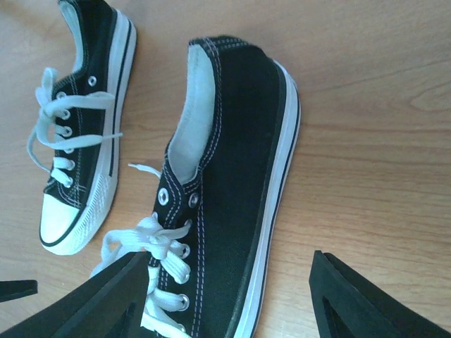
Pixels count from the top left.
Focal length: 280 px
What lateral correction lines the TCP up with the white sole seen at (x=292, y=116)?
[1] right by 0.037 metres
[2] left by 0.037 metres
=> 1
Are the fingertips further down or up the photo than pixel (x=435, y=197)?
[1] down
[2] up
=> 1
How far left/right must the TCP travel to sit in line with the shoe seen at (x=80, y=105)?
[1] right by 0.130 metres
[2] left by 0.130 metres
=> 2
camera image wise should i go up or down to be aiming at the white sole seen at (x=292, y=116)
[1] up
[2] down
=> 1
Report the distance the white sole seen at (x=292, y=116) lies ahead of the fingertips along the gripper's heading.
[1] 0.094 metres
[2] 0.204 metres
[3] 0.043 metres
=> 1
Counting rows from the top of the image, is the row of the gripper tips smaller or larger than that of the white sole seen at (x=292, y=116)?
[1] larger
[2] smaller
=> 1
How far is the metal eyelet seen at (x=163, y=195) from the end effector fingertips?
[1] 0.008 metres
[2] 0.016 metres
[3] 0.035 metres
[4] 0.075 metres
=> 4
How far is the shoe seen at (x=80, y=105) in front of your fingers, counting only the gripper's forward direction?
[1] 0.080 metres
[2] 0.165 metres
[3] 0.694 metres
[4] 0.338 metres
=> 2
